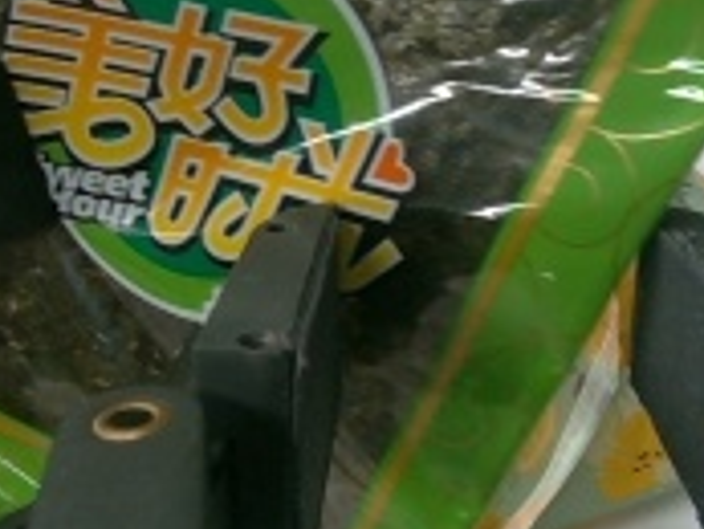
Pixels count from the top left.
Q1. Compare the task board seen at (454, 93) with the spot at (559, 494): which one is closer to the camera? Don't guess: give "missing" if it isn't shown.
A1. missing

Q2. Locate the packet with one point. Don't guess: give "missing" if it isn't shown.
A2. (225, 79)

